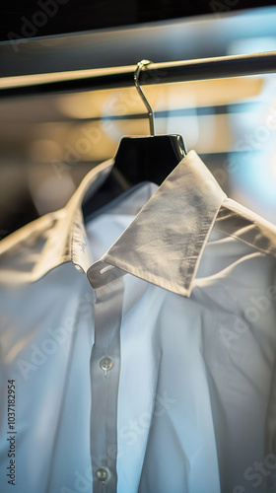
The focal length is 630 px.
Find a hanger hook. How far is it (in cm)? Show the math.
Location: (142, 94)
Edges: (138, 62), (153, 135)
Apparent span = sqrt((153 - 138)^2 + (135 - 62)^2) = 75 px
Actual span ≈ 5.8 cm
Distance from the camera = focal length * actual span / apparent span = 630 * 5.8 / 75 = 48.7 cm
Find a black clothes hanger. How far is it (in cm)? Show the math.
Location: (138, 161)
Edges: (87, 220), (150, 62)
Apparent span = sqrt((150 - 87)^2 + (220 - 62)^2) = 170 px
Actual span ≈ 14.4 cm
Distance from the camera = focal length * actual span / apparent span = 630 * 14.4 / 170 = 53.4 cm
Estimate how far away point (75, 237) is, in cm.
50.5
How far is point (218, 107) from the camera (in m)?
0.62
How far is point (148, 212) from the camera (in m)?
0.47
